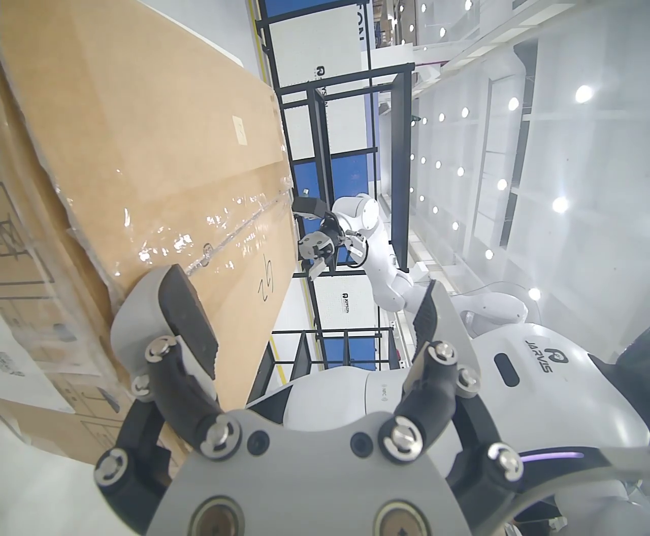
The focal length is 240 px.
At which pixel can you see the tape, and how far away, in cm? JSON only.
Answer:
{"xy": [223, 238], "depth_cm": 16.5}

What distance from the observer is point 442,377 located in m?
0.070

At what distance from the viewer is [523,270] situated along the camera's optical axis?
146.45 inches

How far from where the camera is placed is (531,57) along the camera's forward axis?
2976 mm

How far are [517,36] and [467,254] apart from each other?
3.359 metres

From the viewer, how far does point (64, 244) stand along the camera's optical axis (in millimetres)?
68

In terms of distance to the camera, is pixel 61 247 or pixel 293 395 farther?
pixel 293 395

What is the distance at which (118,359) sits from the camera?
0.251 feet

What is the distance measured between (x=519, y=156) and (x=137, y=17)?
5.041 meters

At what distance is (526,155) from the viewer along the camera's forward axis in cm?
343.7

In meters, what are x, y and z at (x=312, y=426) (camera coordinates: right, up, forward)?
(0.003, -0.330, 0.512)

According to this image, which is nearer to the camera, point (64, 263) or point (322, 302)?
point (64, 263)

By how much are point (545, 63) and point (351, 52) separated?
2.741m

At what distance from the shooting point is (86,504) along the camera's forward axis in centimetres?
19.5

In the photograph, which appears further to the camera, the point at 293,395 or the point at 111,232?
the point at 293,395

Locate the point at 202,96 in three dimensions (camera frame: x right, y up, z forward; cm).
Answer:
(-6.8, 11.0, 14.7)

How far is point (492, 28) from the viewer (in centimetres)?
293.9

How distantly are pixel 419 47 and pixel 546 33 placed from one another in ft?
5.869
